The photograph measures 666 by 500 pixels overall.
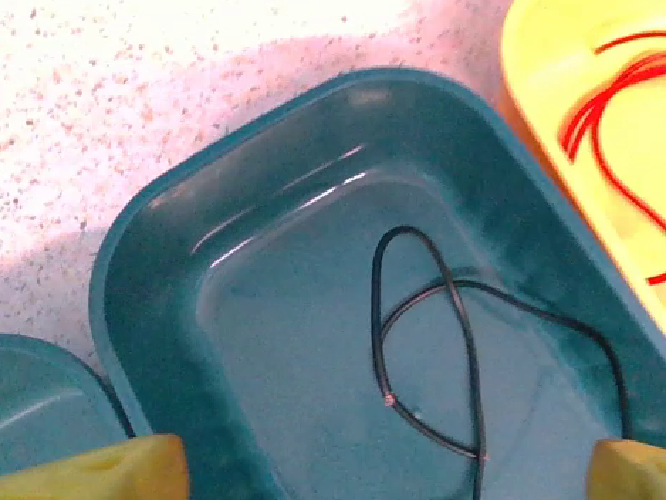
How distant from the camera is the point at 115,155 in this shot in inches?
11.27

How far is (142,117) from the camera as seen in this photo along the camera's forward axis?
11.46 inches

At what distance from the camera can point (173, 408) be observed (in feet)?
0.672

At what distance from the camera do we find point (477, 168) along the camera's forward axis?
223 millimetres

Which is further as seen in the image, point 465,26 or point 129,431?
point 465,26

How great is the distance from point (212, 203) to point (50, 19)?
0.170 meters

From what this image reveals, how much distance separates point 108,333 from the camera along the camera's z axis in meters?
0.193

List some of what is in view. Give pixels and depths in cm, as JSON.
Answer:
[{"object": "teal tray", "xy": [164, 296], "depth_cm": 23.6}]

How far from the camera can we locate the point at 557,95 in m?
0.272

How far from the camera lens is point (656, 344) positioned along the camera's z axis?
0.570 ft

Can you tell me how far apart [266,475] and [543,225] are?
0.497ft

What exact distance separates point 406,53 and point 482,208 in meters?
0.101

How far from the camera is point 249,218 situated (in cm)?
25.2

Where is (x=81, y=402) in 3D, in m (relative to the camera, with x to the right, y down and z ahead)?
(-0.108, 0.066, 0.245)

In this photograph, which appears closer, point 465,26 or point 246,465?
point 246,465

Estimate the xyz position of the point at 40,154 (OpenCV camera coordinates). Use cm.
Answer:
(-14.6, -4.8, 29.0)

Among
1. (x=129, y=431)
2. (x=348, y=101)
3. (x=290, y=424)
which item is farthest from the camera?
(x=290, y=424)

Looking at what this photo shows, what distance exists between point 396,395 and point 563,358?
7.4 centimetres
